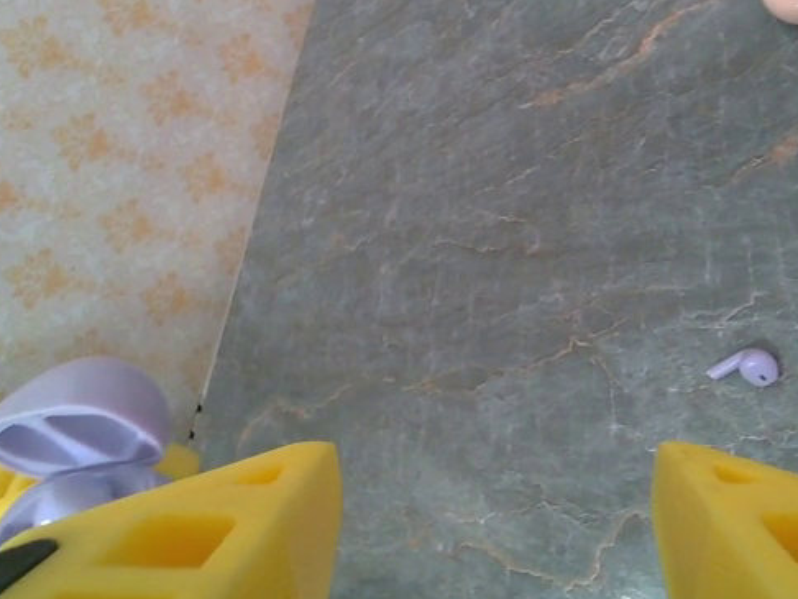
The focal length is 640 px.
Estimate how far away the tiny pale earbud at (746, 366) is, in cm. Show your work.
Actual size ~ 2.5 cm
Endpoints: (721, 362), (778, 371)
Size in pixels = sqrt((778 - 721)**2 + (371 - 362)**2) = 58 px
Depth = focal length * actual size / size in pixels = 640 * 2.5 / 58 = 27.6 cm
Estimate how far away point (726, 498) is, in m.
0.071
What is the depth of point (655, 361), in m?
0.329
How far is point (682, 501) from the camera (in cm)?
8.0
